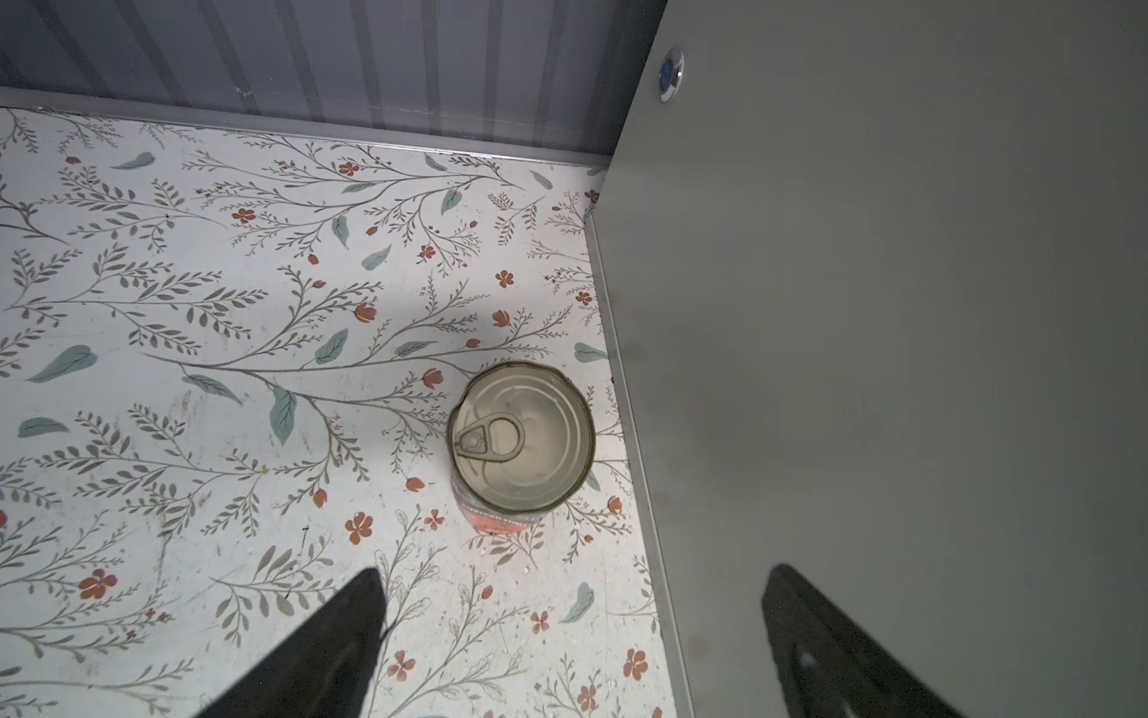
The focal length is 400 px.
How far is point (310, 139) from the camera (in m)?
0.376
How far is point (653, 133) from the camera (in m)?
0.272
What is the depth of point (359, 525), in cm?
25.9
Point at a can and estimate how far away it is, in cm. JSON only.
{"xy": [520, 427], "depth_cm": 20.1}
